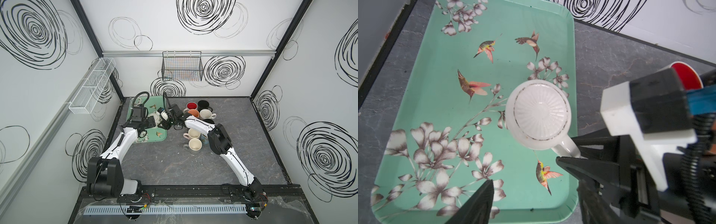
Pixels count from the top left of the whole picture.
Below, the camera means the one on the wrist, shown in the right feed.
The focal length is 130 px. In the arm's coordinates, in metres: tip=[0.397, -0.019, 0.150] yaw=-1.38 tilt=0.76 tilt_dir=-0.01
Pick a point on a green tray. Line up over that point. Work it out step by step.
Green tray: at (435, 87)
Spot straight below the gripper: (519, 166)
Error right in the image ≈ -0.159 m
Error up in the image ≈ 0.133 m
Image right, in the arm's axes = (cos(yaw), sin(yaw)) = (cos(-1.38), sin(-1.38)) = (0.190, -0.982)
Image up, in the arm's axes = (-sin(yaw), cos(yaw)) = (0.982, 0.190)
Move = error right · image right + error up · image up = -0.159 · (0.190, -0.982) + 0.133 · (0.982, 0.190) = (0.100, 0.181) m
Target = tip + move = (0.397, -0.019) + (0.100, 0.181) = (0.497, 0.162) m
Length of the move = √(0.100² + 0.181²) = 0.207 m
Lined up before moving (within 0.02 m)? 0.207 ≥ 0.02, so no
